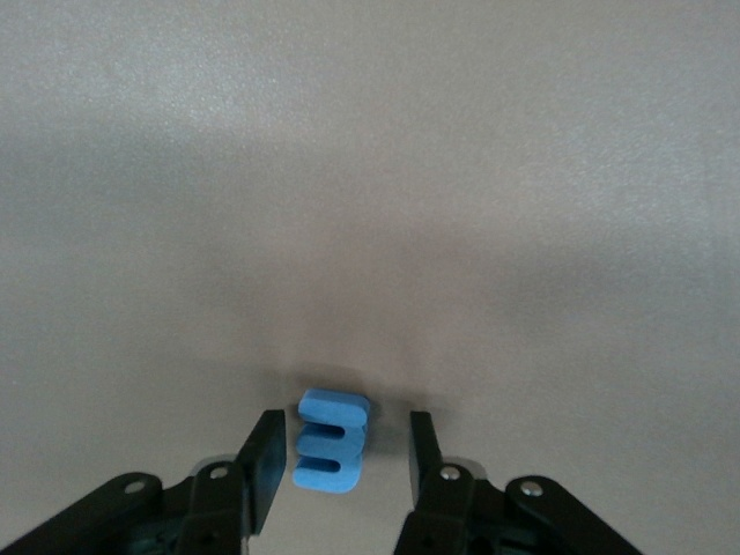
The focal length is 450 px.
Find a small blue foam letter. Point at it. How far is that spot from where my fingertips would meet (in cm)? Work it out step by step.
Where the fingertips would meet: pixel (345, 451), depth ≈ 16.4 cm
Small blue foam letter: pixel (330, 439), depth ≈ 15.4 cm
Ahead = object depth - fingertip depth = 15.4 - 16.4 = -1.0 cm
Right of the fingertips ≈ -0.5 cm
Down from the fingertips ≈ -0.8 cm
Straight-line distance = sqrt(ahead^2 + right^2 + down^2) = sqrt((-1.0)^2 + (-0.5)^2 + (-0.8)^2) = 1.4 cm
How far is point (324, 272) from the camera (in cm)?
15.0
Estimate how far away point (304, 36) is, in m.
0.134
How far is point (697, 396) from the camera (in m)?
0.150
